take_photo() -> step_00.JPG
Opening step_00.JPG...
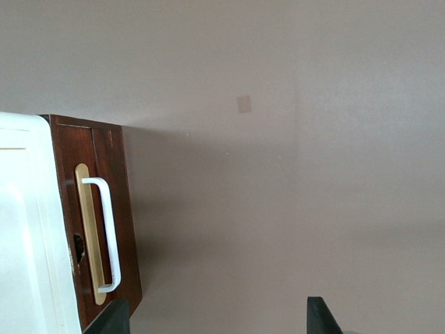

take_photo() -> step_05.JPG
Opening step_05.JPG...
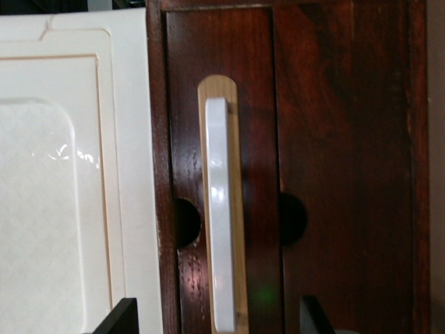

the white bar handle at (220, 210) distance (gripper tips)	0.055 m.
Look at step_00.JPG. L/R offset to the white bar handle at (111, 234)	0.171 m to the left.
